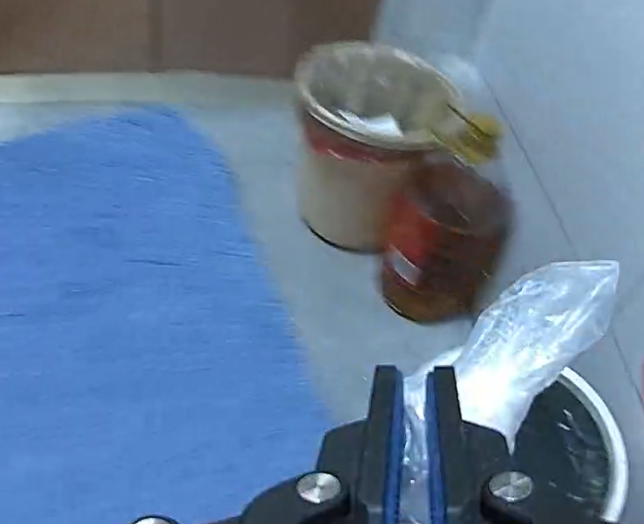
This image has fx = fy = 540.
farther object (point (239,338) | point (278,21)): Point (278,21)
farther from viewpoint point (178,66) vs point (157,159): Point (178,66)
depth reading for point (532,114): 70.1cm
